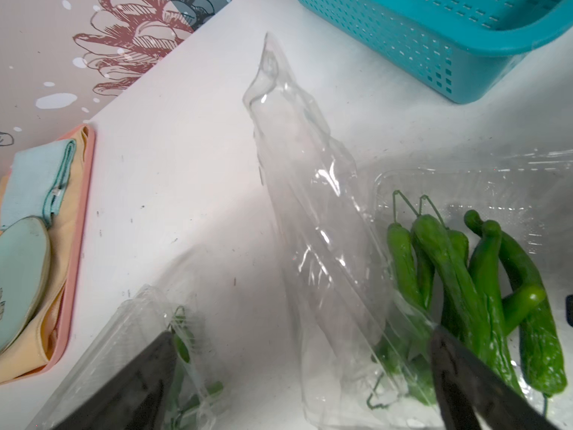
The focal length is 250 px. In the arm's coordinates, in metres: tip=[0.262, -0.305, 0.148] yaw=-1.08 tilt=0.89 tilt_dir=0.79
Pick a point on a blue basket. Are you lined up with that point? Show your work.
Blue basket: at (456, 30)
Where the gripper would land, going straight down: (350, 321)
Gap right in the image ≈ 0.089 m
Gap up in the image ≈ 0.152 m
Image right, in the arm's axes = (cos(yaw), sin(yaw)) = (cos(-1.08), sin(-1.08)) = (0.471, -0.882)
Image up, in the arm's axes = (-sin(yaw), cos(yaw)) = (0.882, 0.471)
Move = gap right × image right + gap up × image up = 0.089 × (0.471, -0.882) + 0.152 × (0.882, 0.471) = (0.176, -0.007) m
Target = tip + move = (0.262, -0.305) + (0.176, -0.007) = (0.438, -0.312) m
Length of the move = √(0.176² + (-0.007)²) = 0.176 m
Lined up (within 0.02 m)? 0.176 ≥ 0.02, so no
